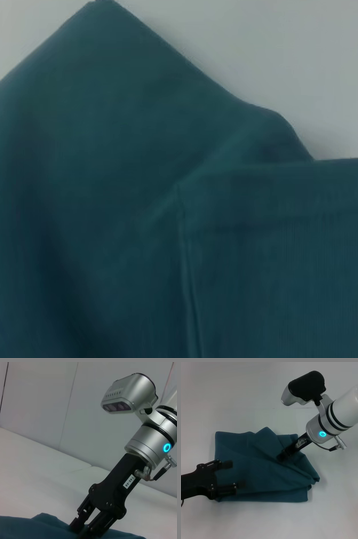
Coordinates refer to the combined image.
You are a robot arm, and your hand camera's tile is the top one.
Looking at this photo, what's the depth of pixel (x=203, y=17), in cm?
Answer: About 34.3 cm.
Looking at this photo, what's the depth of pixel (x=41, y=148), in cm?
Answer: About 28.6 cm.
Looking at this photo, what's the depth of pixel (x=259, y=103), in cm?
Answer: About 30.9 cm.
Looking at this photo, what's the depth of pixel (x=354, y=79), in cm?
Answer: About 31.2 cm.
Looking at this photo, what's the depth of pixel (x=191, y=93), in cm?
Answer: About 30.4 cm.
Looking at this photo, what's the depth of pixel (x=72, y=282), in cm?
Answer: About 25.4 cm.
